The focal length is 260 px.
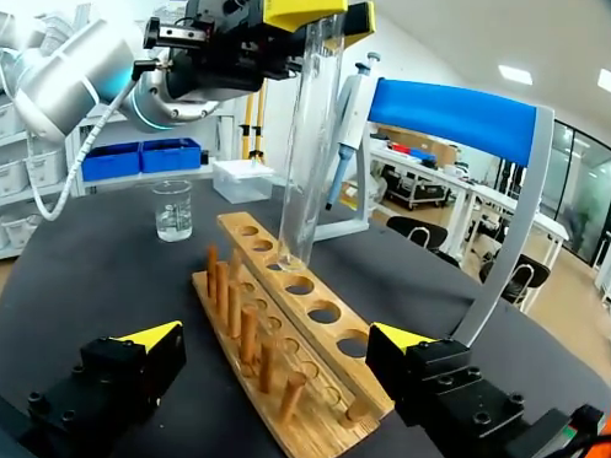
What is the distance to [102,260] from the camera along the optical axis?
0.932 ft

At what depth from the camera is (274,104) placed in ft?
7.696

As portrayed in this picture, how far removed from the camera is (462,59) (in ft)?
10.464

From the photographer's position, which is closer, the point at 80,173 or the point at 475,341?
the point at 475,341

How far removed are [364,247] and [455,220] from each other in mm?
1533

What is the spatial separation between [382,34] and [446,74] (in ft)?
6.637

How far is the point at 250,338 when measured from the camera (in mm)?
173

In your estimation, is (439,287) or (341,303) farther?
(439,287)

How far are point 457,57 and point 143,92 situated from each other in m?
5.015

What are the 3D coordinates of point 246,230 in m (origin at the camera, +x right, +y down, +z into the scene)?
(-0.058, 0.001, 0.250)

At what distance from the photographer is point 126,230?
0.370 metres

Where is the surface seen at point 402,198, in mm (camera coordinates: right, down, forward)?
(1255, -396, 3167)

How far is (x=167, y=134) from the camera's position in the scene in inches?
75.30

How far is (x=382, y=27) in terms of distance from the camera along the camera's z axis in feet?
8.665

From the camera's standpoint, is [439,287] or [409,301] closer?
[409,301]

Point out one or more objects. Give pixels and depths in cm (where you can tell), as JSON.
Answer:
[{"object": "glass beaker", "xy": [172, 209]}, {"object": "test tube", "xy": [310, 120], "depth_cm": 12.2}, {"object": "rack", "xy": [291, 341], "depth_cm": 21.4}, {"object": "pipette", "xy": [353, 114], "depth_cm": 30.2}]

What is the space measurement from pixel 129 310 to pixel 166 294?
4.9cm

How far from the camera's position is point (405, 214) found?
10.022 ft
